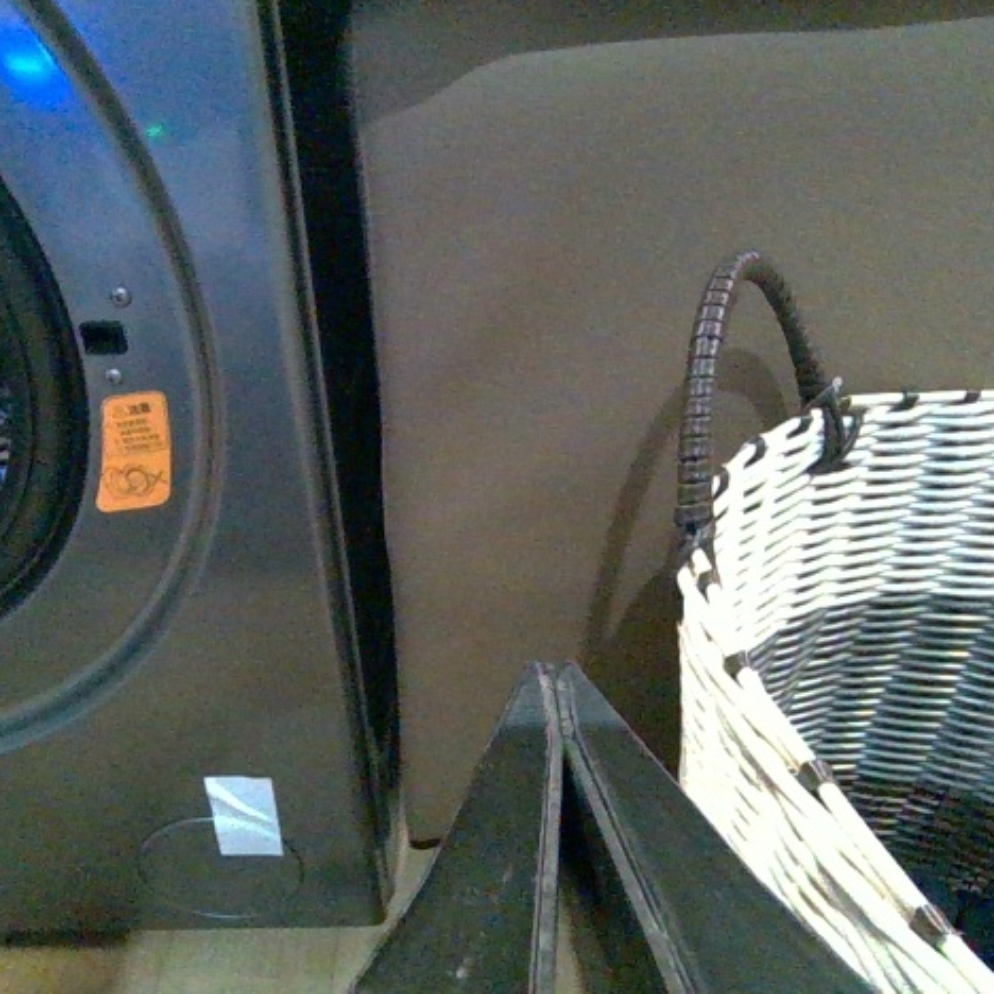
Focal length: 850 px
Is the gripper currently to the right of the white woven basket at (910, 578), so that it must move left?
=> no
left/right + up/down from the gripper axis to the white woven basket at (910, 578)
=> 231mm right; 193mm down
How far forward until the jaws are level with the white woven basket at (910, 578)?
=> 291mm
